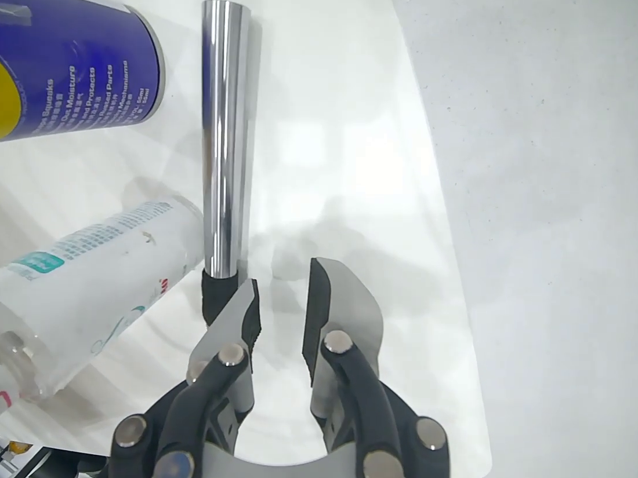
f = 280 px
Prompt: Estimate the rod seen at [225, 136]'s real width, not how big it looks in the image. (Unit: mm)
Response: Best guess: 17mm.

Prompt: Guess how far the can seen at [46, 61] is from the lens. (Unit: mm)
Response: Approximately 69mm.

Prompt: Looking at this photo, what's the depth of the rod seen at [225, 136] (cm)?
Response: That's 10.7cm.

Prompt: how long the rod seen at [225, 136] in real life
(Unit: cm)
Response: close to 10.8cm

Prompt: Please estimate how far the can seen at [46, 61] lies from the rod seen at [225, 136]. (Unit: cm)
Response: Just about 5.6cm.

